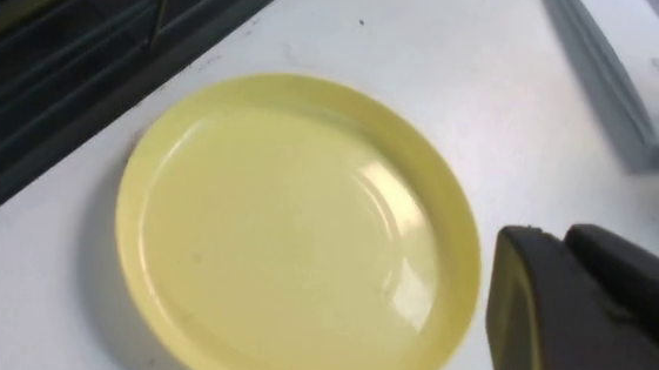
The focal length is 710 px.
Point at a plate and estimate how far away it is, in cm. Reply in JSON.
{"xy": [295, 231], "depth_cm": 35.8}
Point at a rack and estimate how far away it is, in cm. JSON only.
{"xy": [85, 73], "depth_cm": 37.6}
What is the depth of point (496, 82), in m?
0.44
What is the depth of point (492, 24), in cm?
47.0
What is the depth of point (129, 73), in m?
0.38
